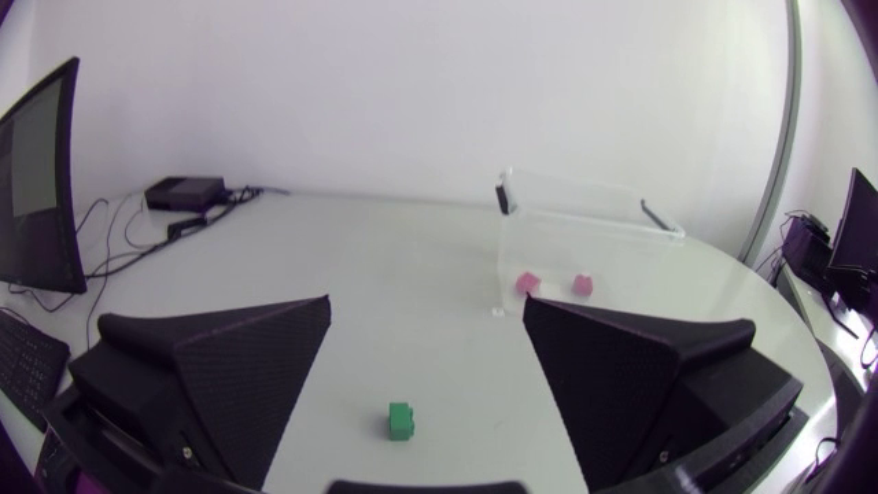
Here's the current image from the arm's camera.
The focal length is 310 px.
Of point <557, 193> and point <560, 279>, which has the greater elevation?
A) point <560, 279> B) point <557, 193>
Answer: B) point <557, 193>
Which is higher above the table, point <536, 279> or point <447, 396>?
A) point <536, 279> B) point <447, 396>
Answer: A) point <536, 279>
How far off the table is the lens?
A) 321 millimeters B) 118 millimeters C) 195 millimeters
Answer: A) 321 millimeters
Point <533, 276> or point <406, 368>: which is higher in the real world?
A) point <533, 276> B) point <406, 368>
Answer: A) point <533, 276>
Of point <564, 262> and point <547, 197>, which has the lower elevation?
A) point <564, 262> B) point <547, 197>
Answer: A) point <564, 262>
